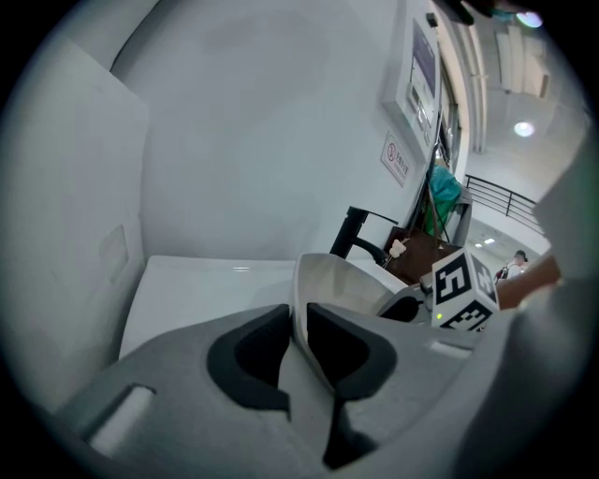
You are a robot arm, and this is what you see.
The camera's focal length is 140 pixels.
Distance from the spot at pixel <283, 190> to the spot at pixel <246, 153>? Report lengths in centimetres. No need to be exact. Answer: 10 cm
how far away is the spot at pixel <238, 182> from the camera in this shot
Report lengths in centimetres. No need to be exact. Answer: 23 cm
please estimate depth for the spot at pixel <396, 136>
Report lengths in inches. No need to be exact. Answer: 16 in
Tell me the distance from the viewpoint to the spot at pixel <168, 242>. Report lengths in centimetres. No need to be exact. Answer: 20 cm
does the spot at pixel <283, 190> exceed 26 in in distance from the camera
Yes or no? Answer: No
